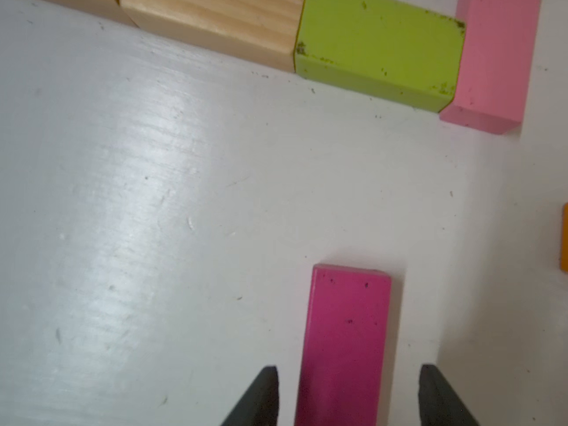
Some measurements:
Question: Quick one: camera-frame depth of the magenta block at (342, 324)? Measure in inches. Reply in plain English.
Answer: The magenta block at (342, 324) has a depth from the camera of 4.1 inches.

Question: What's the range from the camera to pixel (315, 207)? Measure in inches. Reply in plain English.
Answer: Pixel (315, 207) has a depth from the camera of 4.7 inches.

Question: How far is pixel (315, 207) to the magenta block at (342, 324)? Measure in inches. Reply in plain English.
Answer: Between pixel (315, 207) and the magenta block at (342, 324), the distance is 1.7 inches.

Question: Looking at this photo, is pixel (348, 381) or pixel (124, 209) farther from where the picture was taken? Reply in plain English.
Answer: Checking pixel (348, 381) against pixel (124, 209), the farther from the camera turns out to be pixel (124, 209).

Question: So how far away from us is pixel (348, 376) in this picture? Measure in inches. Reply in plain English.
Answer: Along the camera's viewing axis, pixel (348, 376) is 4.0 inches out.

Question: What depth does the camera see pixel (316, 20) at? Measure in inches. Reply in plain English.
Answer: Looking through the camera, pixel (316, 20) is about 4.3 inches away.

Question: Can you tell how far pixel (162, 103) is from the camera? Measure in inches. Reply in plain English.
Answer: Pixel (162, 103) has a depth from the camera of 4.9 inches.

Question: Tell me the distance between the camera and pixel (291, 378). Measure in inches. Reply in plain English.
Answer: Seen from the camera, pixel (291, 378) lies at a depth of 4.7 inches.

